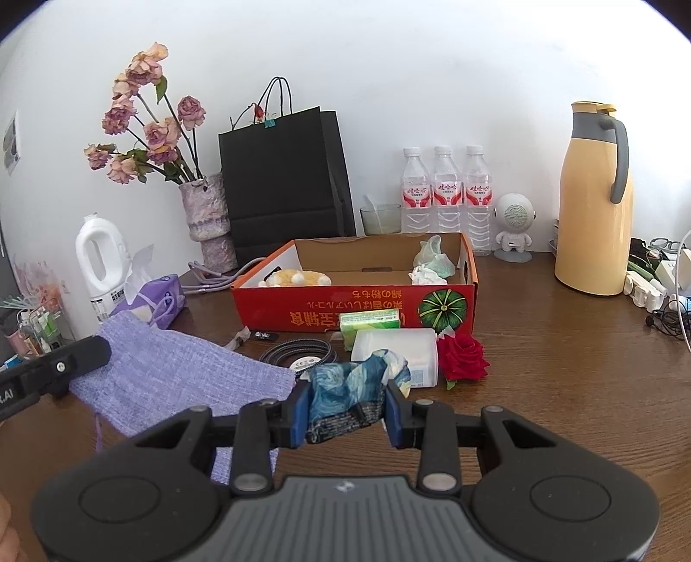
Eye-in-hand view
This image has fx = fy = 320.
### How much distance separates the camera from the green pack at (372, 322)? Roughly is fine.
Estimated at 35 centimetres.

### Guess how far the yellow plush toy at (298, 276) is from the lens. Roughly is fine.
Roughly 43 centimetres.

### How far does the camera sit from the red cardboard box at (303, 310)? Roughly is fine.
About 42 centimetres from the camera.

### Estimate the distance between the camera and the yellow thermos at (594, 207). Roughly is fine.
Maybe 36 centimetres.

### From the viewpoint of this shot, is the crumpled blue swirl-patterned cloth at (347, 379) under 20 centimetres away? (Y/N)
Y

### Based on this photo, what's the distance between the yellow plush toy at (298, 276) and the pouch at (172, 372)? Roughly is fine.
The distance is about 27 centimetres.

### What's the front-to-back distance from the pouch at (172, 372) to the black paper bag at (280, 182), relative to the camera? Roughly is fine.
42 centimetres more distance.

